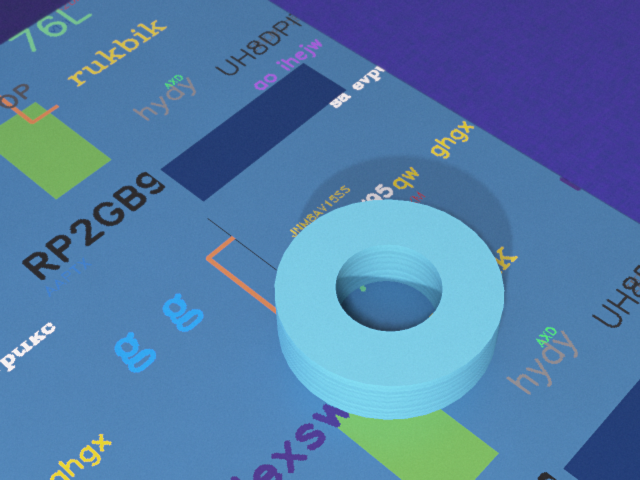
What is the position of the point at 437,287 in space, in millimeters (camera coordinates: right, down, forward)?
(36, 15, 331)

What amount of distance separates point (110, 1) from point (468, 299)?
0.208 meters

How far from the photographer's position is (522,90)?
5.282 feet

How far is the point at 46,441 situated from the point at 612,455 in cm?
16.3

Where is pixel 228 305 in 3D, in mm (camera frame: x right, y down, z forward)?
(-29, 21, 343)

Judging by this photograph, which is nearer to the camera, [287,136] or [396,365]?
[396,365]

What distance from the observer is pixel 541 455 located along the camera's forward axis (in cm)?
30.9

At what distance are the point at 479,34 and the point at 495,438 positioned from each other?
1.442 metres

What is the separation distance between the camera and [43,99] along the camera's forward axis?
403 mm

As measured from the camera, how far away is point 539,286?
13.59 inches

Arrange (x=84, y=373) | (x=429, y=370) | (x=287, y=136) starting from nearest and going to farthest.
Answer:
(x=429, y=370) < (x=84, y=373) < (x=287, y=136)

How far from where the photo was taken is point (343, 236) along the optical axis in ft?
1.100

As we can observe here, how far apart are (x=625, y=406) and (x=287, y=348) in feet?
0.331

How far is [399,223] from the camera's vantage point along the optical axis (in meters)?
0.338

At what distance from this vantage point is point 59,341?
336 millimetres

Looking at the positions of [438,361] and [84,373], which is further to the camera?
[84,373]

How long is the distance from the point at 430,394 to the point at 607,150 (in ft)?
4.234

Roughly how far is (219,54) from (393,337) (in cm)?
15.6

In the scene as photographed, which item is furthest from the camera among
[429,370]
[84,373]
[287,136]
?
[287,136]

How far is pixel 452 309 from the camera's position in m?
0.317

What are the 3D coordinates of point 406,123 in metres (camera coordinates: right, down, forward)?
(0.031, -0.042, 0.391)

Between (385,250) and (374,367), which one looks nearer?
(374,367)

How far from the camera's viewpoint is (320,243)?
1.095 feet
